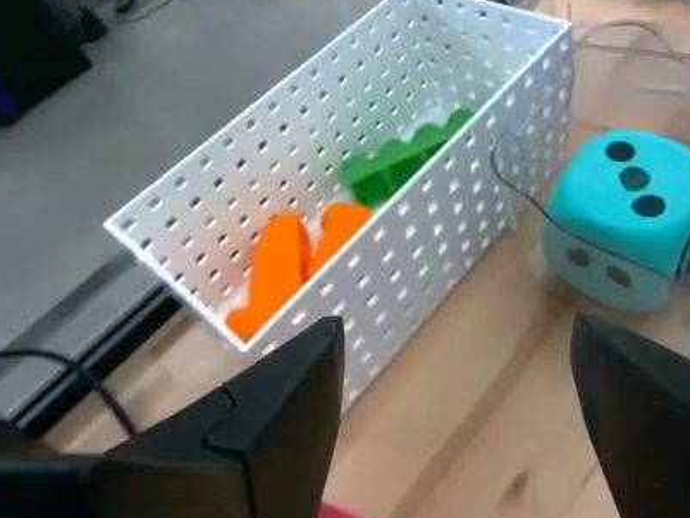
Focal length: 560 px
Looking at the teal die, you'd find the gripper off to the left in this shot.
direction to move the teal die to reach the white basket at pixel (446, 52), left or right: left
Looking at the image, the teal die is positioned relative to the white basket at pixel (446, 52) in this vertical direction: down.
